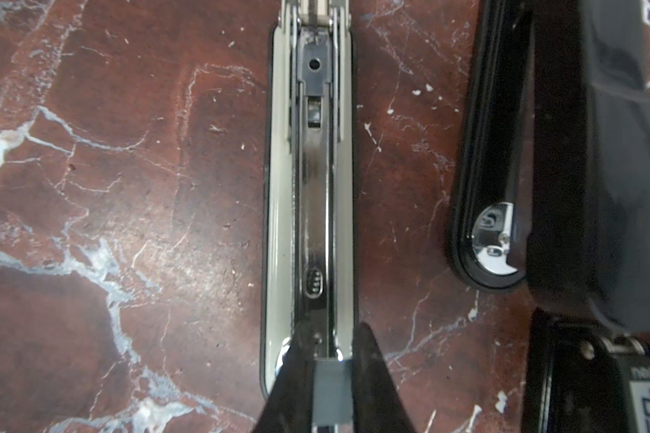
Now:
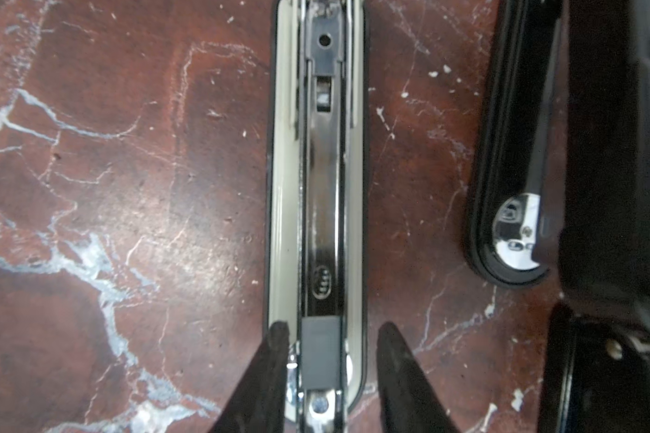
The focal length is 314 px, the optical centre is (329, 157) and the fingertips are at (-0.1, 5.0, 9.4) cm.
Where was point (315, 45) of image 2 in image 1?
[306, 68]
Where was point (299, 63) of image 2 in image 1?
[291, 85]
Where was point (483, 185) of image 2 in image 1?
[463, 194]
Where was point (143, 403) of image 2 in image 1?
[144, 400]
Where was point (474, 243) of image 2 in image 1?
[456, 249]
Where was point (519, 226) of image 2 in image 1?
[498, 233]
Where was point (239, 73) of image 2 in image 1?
[238, 91]
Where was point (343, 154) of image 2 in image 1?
[332, 166]
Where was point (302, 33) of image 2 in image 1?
[294, 58]
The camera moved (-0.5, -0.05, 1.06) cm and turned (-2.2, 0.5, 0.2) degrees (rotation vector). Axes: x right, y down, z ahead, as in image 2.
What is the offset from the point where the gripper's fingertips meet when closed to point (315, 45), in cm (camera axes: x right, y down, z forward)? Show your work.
Match in image 1: (306, 68)
Lens distortion: small, but non-square pixels can throw off triangulation
Estimated depth ≈ 9.8 cm
Right of the camera ≈ -0.4 cm
Down from the camera ≈ -3.3 cm
Offset = (right, down, depth) - fingertips = (-0.4, -3.3, 9.8) - (-0.1, 5.0, 9.4) = (-0.3, -8.3, 0.4) cm
Is that point where the fingertips would close? no
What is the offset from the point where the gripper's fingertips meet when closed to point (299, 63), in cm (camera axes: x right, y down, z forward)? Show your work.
Match in image 1: (291, 85)
Lens distortion: small
Corrected for the turn = (291, 85) rotated by (2.2, -0.5, -0.2) degrees = (288, 72)
Parallax in x = 288 - 299 = -11 px
Pixels from centre = 288 - 329 = -41 px
Depth = (focal length · move right - pixels from centre · move ahead) / parallax = (314 · (-0.5) - (-41) · 1.06) / (-11) = (-157 - (-43.46)) / (-11) = -113.54 / (-11) = 10.3 cm
Right of the camera ≈ -1.0 cm
Down from the camera ≈ -2.9 cm
Offset = (right, down, depth) - fingertips = (-1.0, -2.9, 10.3) - (-0.1, 5.0, 9.4) = (-0.9, -7.9, 0.9) cm
Is that point where the fingertips would close? no
